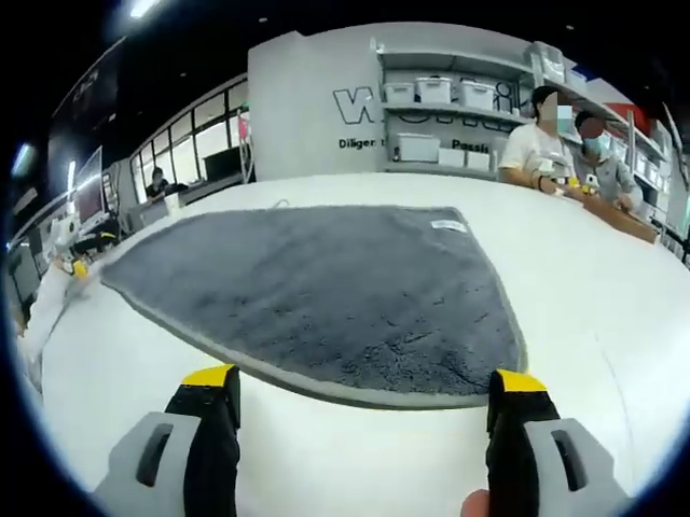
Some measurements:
Between the spot at column 396, row 302 and the spot at column 292, row 150, the one closer to the camera is the spot at column 396, row 302.
Taking the spot at column 465, row 203 as the reference, the spot at column 405, row 143 is farther away by 1.46m.
Going straight from the spot at column 396, row 302 to the spot at column 465, row 203 covers 0.39m.
The distance from the camera to the spot at column 235, row 133 exceeds that to the spot at column 339, row 107 by 0.84m.
The spot at column 332, row 156 is at a depth of 2.49m.
